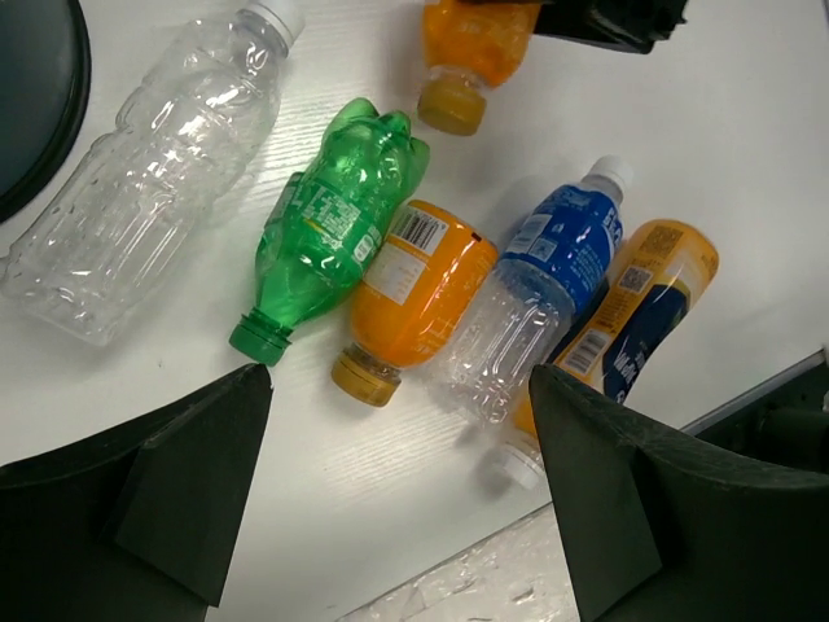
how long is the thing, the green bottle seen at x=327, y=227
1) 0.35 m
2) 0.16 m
2)
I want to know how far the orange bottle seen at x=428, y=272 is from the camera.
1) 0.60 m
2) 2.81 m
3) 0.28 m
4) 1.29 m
3)
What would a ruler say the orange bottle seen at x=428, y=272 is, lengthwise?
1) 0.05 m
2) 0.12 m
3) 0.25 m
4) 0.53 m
2)
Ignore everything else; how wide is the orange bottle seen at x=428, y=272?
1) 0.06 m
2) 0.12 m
1)
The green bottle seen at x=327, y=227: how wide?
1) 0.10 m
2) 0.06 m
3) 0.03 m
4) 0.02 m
2)
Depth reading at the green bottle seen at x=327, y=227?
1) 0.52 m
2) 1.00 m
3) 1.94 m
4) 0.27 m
4)
